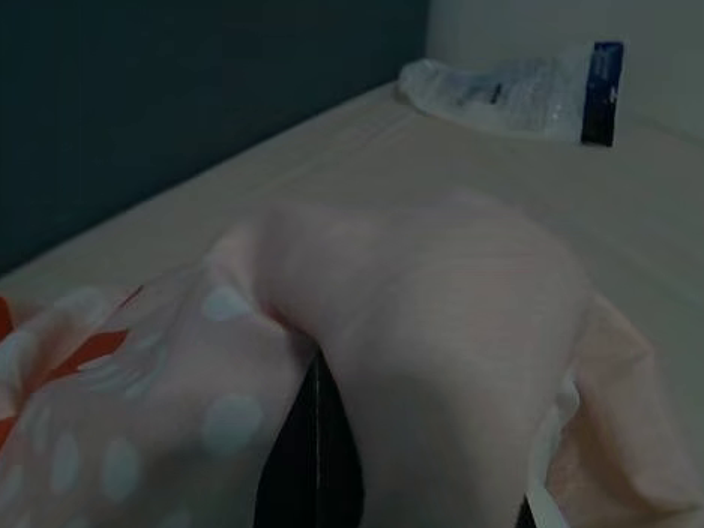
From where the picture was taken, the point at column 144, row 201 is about 28.0 inches away.
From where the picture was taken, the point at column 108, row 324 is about 7.2 inches away.
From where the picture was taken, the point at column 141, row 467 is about 3.9 inches away.
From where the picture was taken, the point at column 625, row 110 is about 33.8 inches away.
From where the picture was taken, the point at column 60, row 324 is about 7.5 inches away.
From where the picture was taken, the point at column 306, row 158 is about 31.7 inches away.
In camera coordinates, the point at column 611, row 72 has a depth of 32.3 inches.
